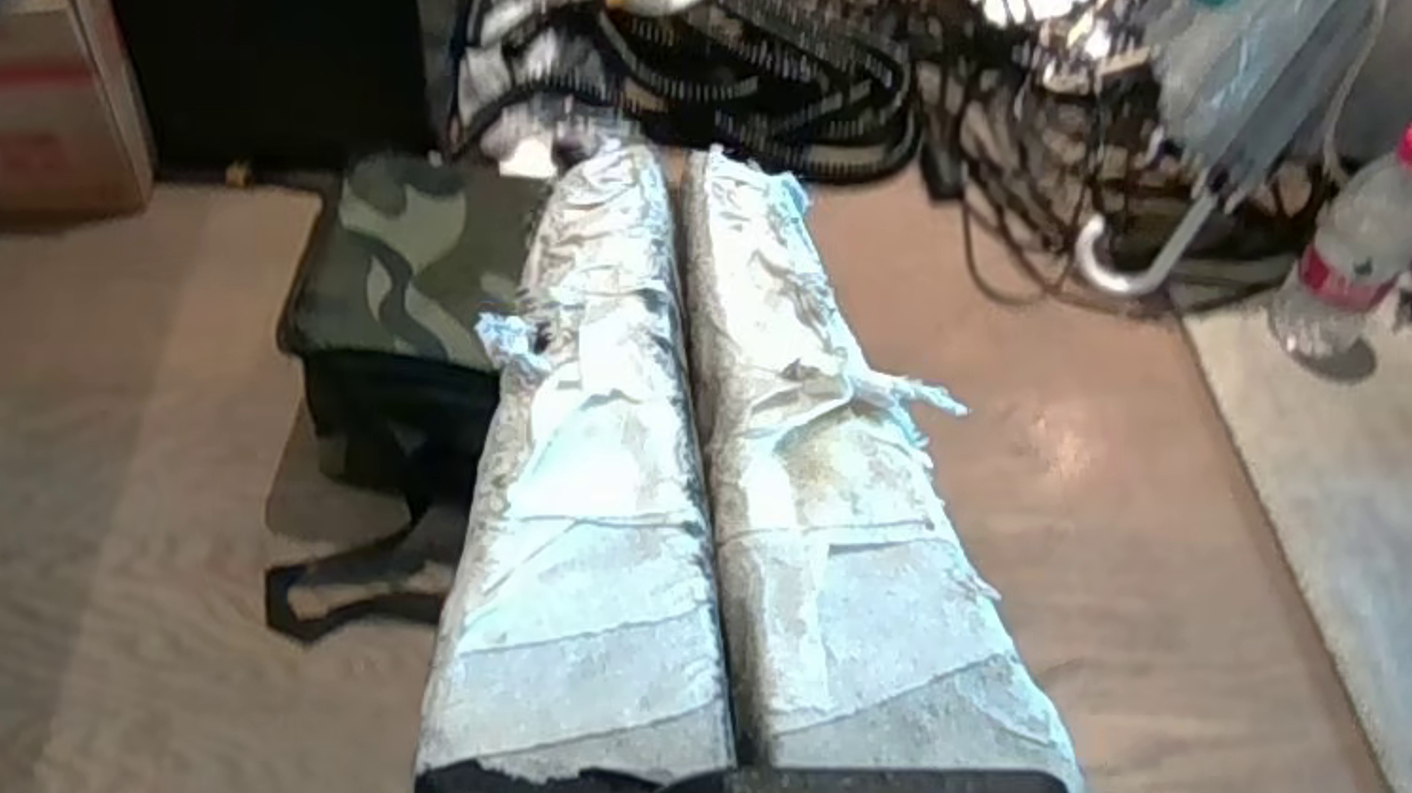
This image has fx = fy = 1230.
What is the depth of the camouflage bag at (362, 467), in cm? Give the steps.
Physical span ≈ 33.2 cm
Edge pixels: (321, 637), (436, 163)
Span in pixels = √((436 - 321)² + (637 - 163)²) = 488 px
Depth = focal length · physical span / span in pixels = 1230 · 33.2 / 488 = 83.7 cm
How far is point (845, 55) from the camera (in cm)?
114.6
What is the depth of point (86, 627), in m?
0.824
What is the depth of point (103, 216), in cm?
108.9
